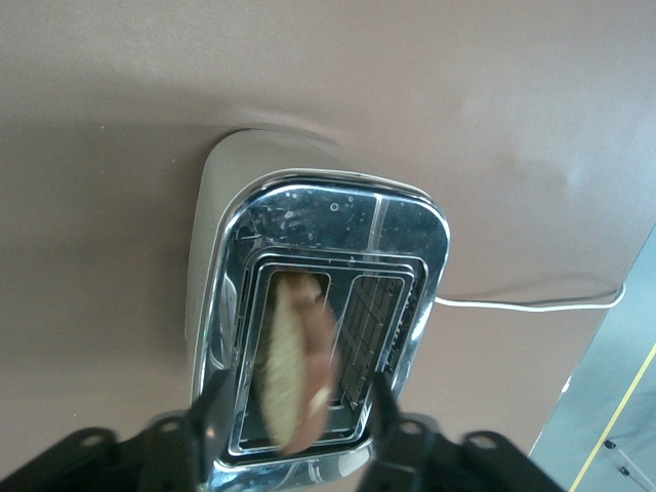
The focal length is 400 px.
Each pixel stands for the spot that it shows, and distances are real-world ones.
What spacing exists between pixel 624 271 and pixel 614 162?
0.685 ft

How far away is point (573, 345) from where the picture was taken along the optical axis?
678 millimetres

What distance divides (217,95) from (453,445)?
327mm

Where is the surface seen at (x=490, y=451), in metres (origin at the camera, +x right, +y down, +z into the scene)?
(0.041, 0.053, 0.102)

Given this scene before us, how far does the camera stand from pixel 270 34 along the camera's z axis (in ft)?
1.111

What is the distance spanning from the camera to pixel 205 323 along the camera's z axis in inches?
9.21

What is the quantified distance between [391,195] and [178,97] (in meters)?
0.216

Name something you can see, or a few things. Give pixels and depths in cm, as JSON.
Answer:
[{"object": "bread", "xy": [292, 359], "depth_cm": 23.3}, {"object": "toaster", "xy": [399, 235], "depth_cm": 24.2}]

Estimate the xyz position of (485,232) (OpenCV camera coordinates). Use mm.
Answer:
(199, -20, 510)

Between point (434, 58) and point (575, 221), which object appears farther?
point (575, 221)

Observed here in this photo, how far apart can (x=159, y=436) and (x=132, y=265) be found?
0.305 metres

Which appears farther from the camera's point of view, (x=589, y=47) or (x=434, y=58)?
(x=589, y=47)

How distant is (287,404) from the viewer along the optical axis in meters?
0.241

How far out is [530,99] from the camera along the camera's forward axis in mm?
451

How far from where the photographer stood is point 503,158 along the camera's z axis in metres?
0.472

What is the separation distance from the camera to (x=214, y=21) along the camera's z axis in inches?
12.65

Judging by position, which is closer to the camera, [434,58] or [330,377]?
[330,377]

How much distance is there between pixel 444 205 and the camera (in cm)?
47.1
